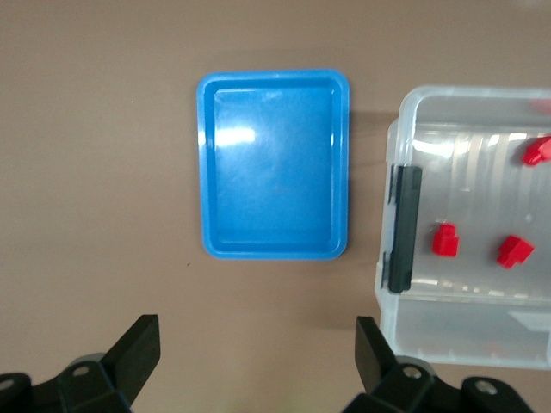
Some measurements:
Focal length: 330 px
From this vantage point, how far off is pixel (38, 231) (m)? Around 0.661 m.
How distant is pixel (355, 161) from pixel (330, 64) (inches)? About 6.9 in, straight-line.
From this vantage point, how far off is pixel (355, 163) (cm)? Close to 60.9 cm.
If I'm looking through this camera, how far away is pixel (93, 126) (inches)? Approximately 24.5 in.
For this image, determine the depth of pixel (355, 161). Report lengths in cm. 60.9 cm, roughly.
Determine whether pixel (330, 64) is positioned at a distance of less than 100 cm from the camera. yes
